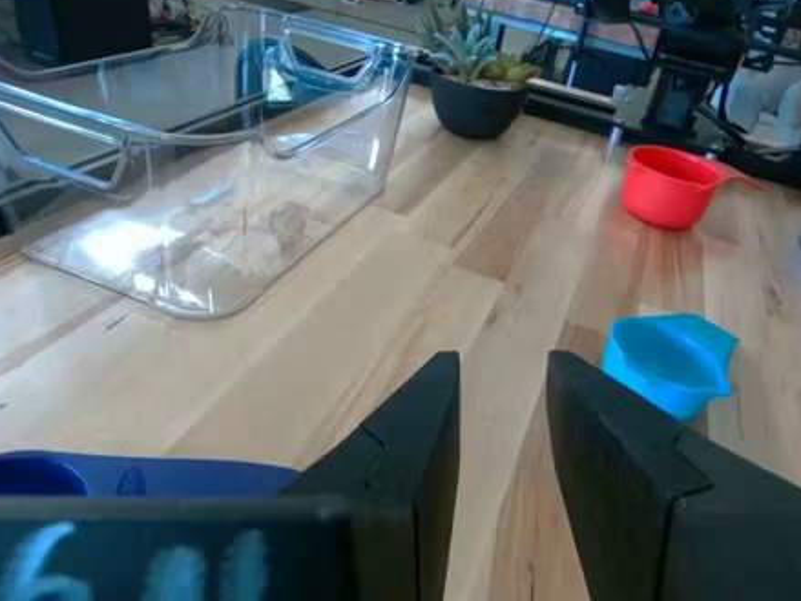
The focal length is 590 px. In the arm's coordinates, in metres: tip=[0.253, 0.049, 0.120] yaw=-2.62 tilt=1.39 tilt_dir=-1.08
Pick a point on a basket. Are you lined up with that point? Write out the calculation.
Basket: pixel (181, 181)
Where the gripper would land if lowered vertically: below the image
Error right in the image ≈ -0.128 m
Error up in the image ≈ 0.162 m
Image right, in the arm's axes = (cos(yaw), sin(yaw)) = (cos(-2.62), sin(-2.62)) = (-0.867, -0.498)
Image up, in the arm's axes = (-sin(yaw), cos(yaw)) = (0.498, -0.867)
Move = error right × image right + error up × image up = -0.128 × (-0.867, -0.498) + 0.162 × (0.498, -0.867) = (0.192, -0.077) m
New position = tip + move = (0.253, 0.049) + (0.192, -0.077) = (0.445, -0.028) m
Length of the move = √(0.192² + (-0.077)²) = 0.207 m
Lined up (within 0.02 m)? 0.207 ≥ 0.02, so no
